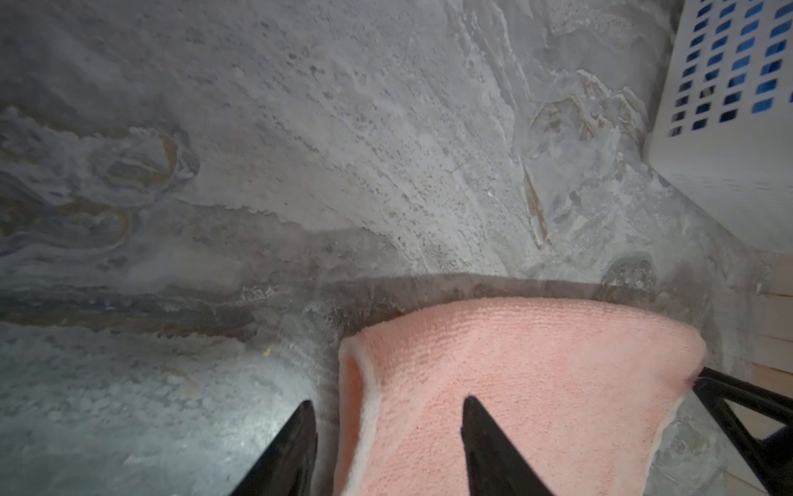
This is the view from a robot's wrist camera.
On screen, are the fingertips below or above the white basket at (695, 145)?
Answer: The fingertips appear below the white basket at (695, 145) in the frame.
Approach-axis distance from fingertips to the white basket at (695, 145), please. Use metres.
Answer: 0.137 metres more.
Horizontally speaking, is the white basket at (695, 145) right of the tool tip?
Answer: Yep
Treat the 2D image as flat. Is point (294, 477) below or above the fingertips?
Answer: Point (294, 477) appears below the fingertips in the 2D image.
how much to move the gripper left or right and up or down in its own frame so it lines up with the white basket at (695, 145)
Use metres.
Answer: Shift 0.212 metres right and 0.065 metres up.
